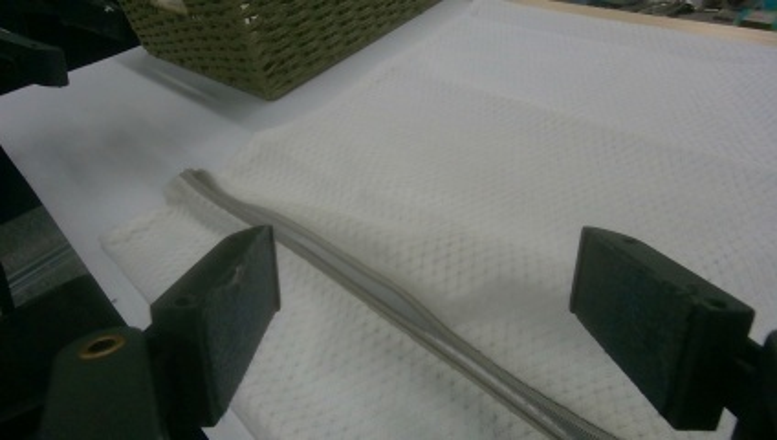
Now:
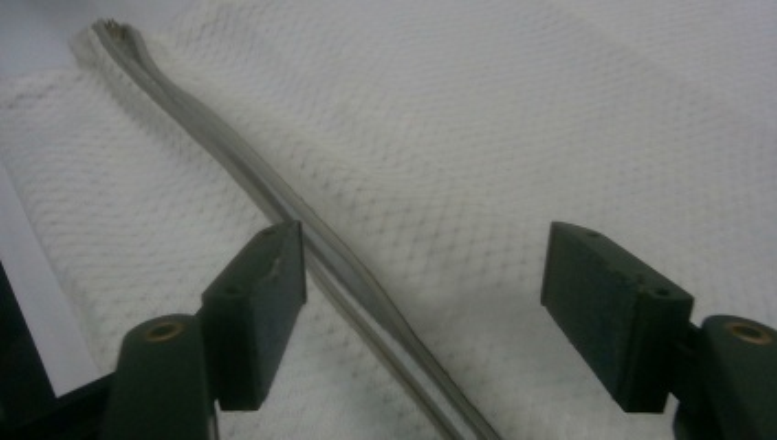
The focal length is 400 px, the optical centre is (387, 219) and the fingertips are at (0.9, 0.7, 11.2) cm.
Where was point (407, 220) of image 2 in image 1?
[426, 249]
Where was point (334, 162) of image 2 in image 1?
[366, 224]
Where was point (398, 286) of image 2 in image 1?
[428, 295]
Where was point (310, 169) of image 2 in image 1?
[350, 232]
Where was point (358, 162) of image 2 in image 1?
[382, 223]
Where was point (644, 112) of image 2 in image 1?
[591, 153]
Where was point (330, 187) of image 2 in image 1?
[368, 240]
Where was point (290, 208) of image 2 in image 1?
[340, 261]
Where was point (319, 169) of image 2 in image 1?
[357, 230]
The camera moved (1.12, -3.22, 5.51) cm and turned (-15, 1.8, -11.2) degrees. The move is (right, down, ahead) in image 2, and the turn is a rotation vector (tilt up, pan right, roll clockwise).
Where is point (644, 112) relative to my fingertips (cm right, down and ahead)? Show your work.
In image 1: (591, 153)
Lens distortion: small
With the camera's turn undone = (591, 153) rotated by (15, -1.8, 11.2) degrees = (608, 84)
Parallax in x = 608 − 644 = -36 px
Pixels from centre = 608 − 387 = 221 px
Depth = (focal length × move right − pixels from centre × move ahead) / parallax = (400 × 1.12 − 221 × 5.51) / (-36) = (448 − 1217.71) / (-36) = -769.71 / (-36) = 21.4 cm
Right of the camera ≈ 13.9 cm
Down from the camera ≈ -5.8 cm
Offset = (right, down, depth) − fingertips = (13.9, -5.8, 21.4) − (0.9, 0.7, 11.2) = (13.0, -6.5, 10.2) cm
Between the fingers? no
